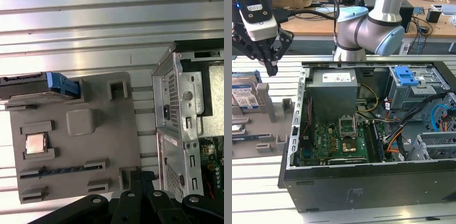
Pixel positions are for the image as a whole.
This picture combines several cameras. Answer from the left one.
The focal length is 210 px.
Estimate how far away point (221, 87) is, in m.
0.221
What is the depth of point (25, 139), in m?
0.359
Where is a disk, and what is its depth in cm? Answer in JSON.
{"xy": [17, 88], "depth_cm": 22.0}
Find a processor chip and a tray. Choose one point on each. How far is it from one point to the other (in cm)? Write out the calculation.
Processor chip: at (35, 143), depth ≈ 35.5 cm
Tray: at (79, 144), depth ≈ 36.6 cm
Offset in the image plane ≈ 7.3 cm
Depth offset = 36.6 - 35.5 = 1.1 cm
Distance = √(offset in the image plane² + depth offset²) = √(7.3² + 1.1²) = 7.4 cm
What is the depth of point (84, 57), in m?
0.379
